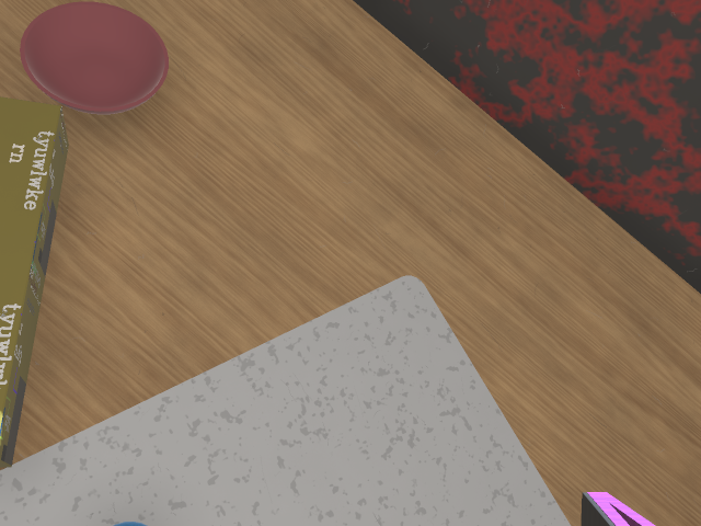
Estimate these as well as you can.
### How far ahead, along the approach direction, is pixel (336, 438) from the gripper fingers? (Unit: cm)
Something like 30.4 cm.

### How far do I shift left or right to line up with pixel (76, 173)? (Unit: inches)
About 7.4 in to the left.

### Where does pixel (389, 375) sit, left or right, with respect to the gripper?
That's right.

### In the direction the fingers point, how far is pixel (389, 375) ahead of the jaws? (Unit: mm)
Close to 338 mm.

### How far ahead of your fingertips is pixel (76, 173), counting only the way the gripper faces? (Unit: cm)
34.2 cm or so.

